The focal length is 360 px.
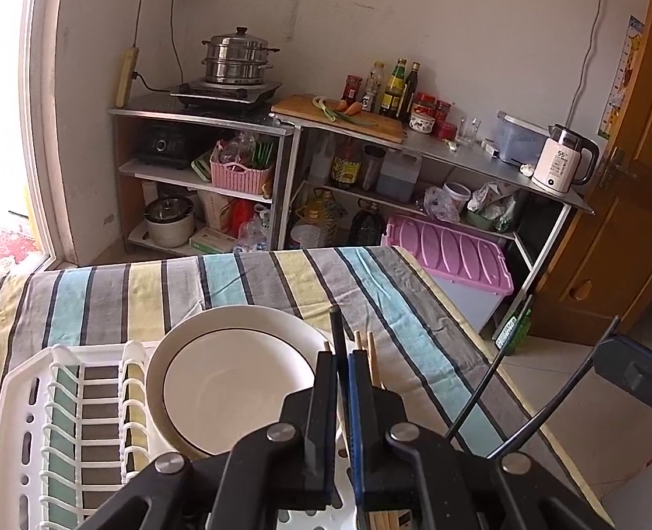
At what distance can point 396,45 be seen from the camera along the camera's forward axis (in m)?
1.281

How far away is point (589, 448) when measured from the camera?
1.047 metres

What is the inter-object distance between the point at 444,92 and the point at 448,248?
2.212 feet

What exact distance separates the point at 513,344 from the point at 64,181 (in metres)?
1.928

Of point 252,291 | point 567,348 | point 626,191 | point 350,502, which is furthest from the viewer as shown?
point 567,348

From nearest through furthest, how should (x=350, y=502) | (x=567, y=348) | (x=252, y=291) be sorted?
(x=350, y=502) < (x=252, y=291) < (x=567, y=348)

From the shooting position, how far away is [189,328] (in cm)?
27.8

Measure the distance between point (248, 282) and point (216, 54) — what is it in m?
1.078

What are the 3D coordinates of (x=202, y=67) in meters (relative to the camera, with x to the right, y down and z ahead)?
(-0.585, -0.913, 1.413)

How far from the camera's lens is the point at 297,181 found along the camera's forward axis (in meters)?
1.346

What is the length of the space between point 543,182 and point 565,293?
0.614m

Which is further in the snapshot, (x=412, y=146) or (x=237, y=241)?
(x=237, y=241)

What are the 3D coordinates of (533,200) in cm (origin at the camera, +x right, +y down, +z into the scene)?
(93.3, -29.6, 140.9)

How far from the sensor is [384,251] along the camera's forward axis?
22.84 inches

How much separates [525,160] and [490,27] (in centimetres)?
60.3

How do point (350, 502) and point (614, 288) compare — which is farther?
point (614, 288)

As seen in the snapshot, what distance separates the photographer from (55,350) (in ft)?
0.893

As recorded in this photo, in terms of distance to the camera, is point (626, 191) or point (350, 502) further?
point (626, 191)

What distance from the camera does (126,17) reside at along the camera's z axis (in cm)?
92.6

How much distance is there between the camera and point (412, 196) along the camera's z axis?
1.539 m

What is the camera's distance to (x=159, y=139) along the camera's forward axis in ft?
4.228

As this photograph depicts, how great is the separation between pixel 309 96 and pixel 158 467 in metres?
1.553

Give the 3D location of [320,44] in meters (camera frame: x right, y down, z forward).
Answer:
(-0.035, -0.945, 1.328)
